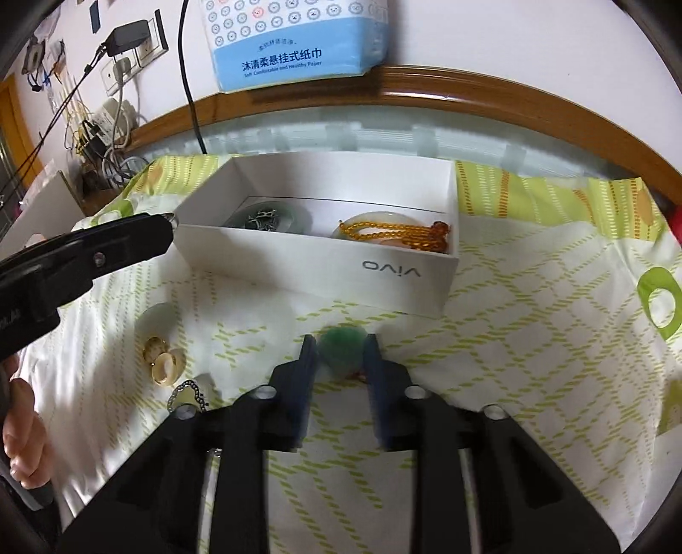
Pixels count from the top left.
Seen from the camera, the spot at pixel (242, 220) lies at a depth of 20 cm.
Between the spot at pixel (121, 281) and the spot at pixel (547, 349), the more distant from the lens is the spot at pixel (121, 281).
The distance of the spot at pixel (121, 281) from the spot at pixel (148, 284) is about 5 cm.
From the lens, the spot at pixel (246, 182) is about 22 cm away.
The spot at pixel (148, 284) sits 18 cm from the camera.
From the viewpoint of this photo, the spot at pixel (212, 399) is 12 cm away.
